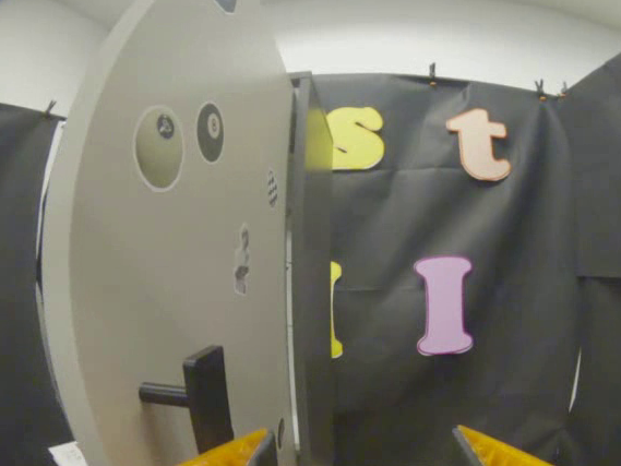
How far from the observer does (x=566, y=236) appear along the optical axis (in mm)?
897

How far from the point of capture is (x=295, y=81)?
500mm

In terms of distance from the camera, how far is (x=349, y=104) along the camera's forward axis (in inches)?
42.78

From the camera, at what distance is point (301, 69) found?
1.183 metres

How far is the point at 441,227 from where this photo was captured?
981mm

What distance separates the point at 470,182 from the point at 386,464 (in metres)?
1.049

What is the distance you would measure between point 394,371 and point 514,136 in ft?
3.061

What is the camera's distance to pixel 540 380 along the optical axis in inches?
32.89

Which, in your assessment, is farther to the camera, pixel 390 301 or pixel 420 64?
pixel 420 64

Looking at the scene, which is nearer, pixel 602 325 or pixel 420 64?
pixel 602 325

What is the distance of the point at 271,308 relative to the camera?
0.393m

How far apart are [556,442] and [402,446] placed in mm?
549

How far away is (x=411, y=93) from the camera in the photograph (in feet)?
3.538

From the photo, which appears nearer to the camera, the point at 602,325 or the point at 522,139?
the point at 602,325

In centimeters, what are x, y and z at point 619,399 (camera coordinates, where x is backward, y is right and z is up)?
(-57.5, 81.6, -45.6)

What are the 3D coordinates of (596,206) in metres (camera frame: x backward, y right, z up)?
(-0.799, 0.809, 0.143)

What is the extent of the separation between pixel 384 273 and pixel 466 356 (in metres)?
0.372

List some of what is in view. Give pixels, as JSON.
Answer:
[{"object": "tall grey cabinet door", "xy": [172, 261]}, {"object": "open cabinet door", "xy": [172, 315]}]
